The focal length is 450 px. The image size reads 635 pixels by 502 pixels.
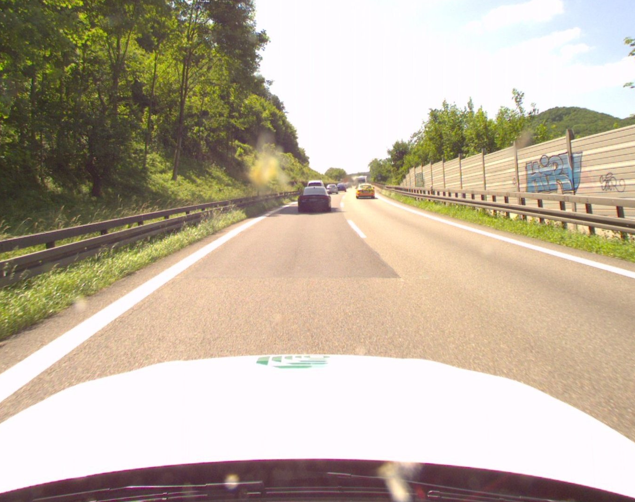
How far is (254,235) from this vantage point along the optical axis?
45.8 feet

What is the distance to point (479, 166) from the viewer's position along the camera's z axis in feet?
79.0

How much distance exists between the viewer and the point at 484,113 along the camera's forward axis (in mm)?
29149

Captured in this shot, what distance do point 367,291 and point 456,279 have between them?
1.84 metres

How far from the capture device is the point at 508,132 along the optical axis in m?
25.9

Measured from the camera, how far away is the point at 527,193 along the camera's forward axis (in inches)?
615

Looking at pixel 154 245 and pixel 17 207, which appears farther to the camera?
pixel 17 207

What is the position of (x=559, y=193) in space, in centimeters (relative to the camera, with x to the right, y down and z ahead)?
(839, -204, 1639)

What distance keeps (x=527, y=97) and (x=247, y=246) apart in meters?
20.3

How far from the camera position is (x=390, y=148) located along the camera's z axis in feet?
250

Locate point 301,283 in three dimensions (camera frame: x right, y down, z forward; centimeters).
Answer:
(-27, 47, 716)

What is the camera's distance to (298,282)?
7.22m

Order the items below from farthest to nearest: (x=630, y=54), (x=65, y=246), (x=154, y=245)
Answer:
1. (x=630, y=54)
2. (x=154, y=245)
3. (x=65, y=246)

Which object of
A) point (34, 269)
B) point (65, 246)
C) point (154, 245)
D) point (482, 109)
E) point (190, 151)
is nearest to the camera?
point (34, 269)

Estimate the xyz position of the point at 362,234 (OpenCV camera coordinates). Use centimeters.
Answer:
(131, -54, 1410)

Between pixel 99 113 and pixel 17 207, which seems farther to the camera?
pixel 99 113

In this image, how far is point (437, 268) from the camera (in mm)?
8568

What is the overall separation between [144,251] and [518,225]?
11.5 metres

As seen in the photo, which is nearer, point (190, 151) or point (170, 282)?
point (170, 282)

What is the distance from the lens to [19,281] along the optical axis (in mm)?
5667

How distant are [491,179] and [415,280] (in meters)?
17.1

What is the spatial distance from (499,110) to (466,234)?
53.1 feet

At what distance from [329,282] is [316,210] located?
66.0ft
